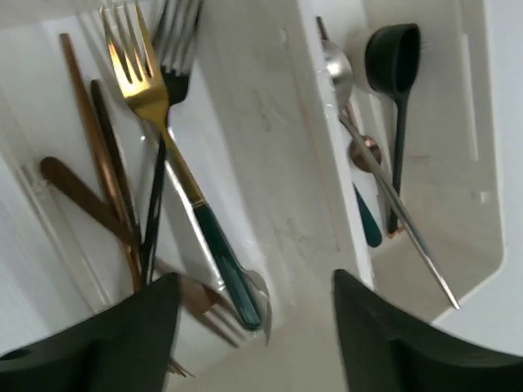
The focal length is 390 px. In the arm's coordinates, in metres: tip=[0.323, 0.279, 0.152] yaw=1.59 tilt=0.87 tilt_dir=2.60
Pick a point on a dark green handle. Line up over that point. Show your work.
Dark green handle: at (242, 295)
Where the gripper would land: (164, 234)
Offset right in the picture ≈ 0.049 m
Offset up in the picture ≈ -0.048 m
Picture right, in the arm's axes = (cos(yaw), sin(yaw)) = (cos(1.59), sin(1.59)) = (-0.019, 1.000)
Picture up, in the arm's axes = (-sin(yaw), cos(yaw)) = (-1.000, -0.019)
Move = offset right * picture right + offset up * picture up = 0.049 * (-0.019, 1.000) + (-0.048) * (-1.000, -0.019) = (0.047, 0.050) m
New position = tip + move = (0.323, 0.279) + (0.047, 0.050) = (0.370, 0.329) m
Distance to move = sqrt(0.047^2 + 0.050^2) = 0.069 m
Lined up to begin with (within 0.02 m)? 0.069 >= 0.02, so no
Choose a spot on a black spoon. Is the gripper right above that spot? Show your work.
Black spoon: at (393, 49)
Where the gripper would land: (164, 234)
Offset right in the picture ≈ 0.139 m
Offset up in the picture ≈ 0.115 m
Picture right, in the arm's axes = (cos(yaw), sin(yaw)) = (cos(1.59), sin(1.59)) = (-0.019, 1.000)
Picture up, in the arm's axes = (-sin(yaw), cos(yaw)) = (-1.000, -0.019)
Move = offset right * picture right + offset up * picture up = 0.139 * (-0.019, 1.000) + 0.115 * (-1.000, -0.019) = (-0.118, 0.137) m
New position = tip + move = (0.323, 0.279) + (-0.118, 0.137) = (0.205, 0.416) m
Distance to move = sqrt((-0.118)^2 + 0.137^2) = 0.181 m
Lined up (within 0.02 m)? 0.181 >= 0.02, so no
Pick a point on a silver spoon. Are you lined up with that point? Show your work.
Silver spoon: at (339, 66)
Where the gripper would land: (164, 234)
Offset right in the picture ≈ 0.122 m
Offset up in the picture ≈ 0.110 m
Picture right, in the arm's axes = (cos(yaw), sin(yaw)) = (cos(1.59), sin(1.59)) = (-0.019, 1.000)
Picture up, in the arm's axes = (-sin(yaw), cos(yaw)) = (-1.000, -0.019)
Move = offset right * picture right + offset up * picture up = 0.122 * (-0.019, 1.000) + 0.110 * (-1.000, -0.019) = (-0.112, 0.120) m
New position = tip + move = (0.323, 0.279) + (-0.112, 0.120) = (0.211, 0.399) m
Distance to move = sqrt((-0.112)^2 + 0.120^2) = 0.164 m
Lined up (within 0.02 m)? 0.164 >= 0.02, so no
